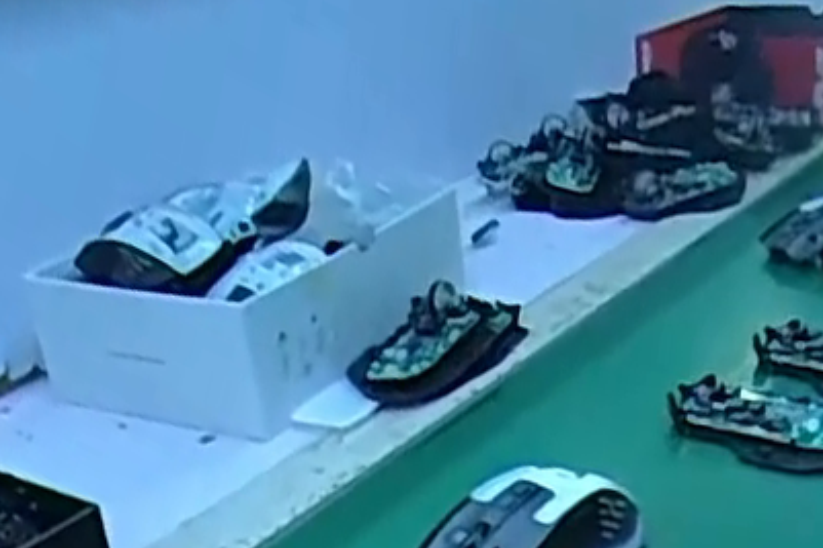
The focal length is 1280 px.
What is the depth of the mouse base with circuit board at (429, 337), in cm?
83.1
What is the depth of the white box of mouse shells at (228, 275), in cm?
88.3
